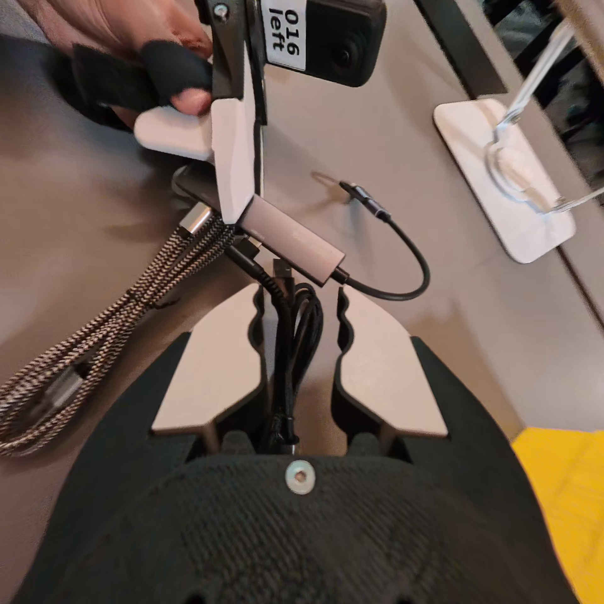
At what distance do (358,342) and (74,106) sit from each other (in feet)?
0.805

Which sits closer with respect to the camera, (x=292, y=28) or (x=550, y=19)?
(x=292, y=28)

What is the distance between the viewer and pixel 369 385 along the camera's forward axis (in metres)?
0.075

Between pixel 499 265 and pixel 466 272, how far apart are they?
0.188ft

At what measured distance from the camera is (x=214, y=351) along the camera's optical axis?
85mm

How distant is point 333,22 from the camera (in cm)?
16.0

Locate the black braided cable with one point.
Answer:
(294, 343)

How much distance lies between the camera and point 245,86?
0.124 metres

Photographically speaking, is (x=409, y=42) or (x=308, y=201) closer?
(x=308, y=201)

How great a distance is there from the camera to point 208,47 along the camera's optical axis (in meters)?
0.161

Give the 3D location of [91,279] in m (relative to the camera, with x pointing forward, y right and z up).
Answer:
(0.155, -0.129, 0.014)

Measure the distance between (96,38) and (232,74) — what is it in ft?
0.302

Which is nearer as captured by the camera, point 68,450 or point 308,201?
point 68,450

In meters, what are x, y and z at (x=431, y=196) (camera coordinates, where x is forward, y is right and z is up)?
(0.281, 0.144, 0.117)

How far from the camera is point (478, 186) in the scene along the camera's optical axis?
307 millimetres

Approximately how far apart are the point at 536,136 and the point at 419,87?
228 millimetres

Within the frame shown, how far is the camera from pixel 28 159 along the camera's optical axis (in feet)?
0.523

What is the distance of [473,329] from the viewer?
0.829 ft
